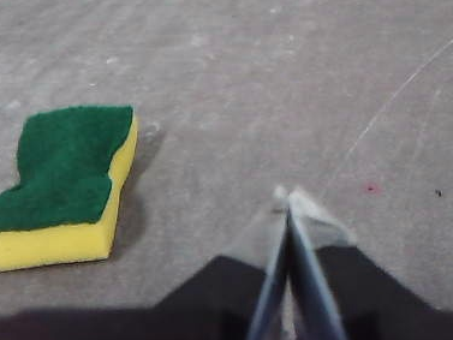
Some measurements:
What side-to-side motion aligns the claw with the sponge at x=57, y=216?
From here, 11.2 cm to the left.

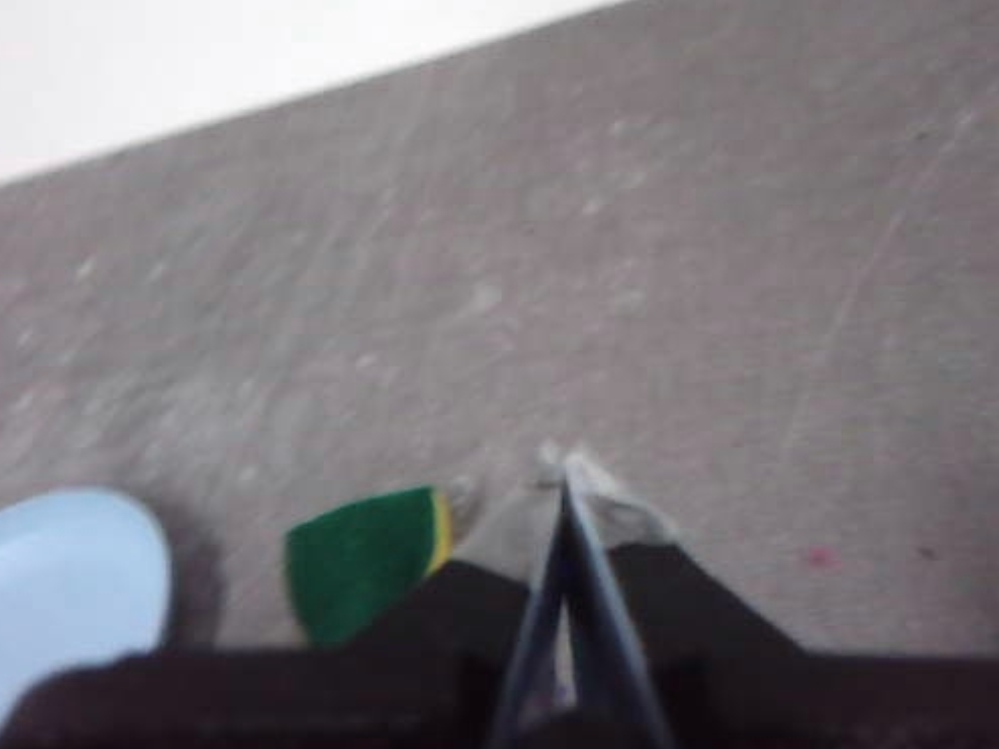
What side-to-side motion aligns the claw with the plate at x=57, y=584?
From here, 24.6 cm to the left.

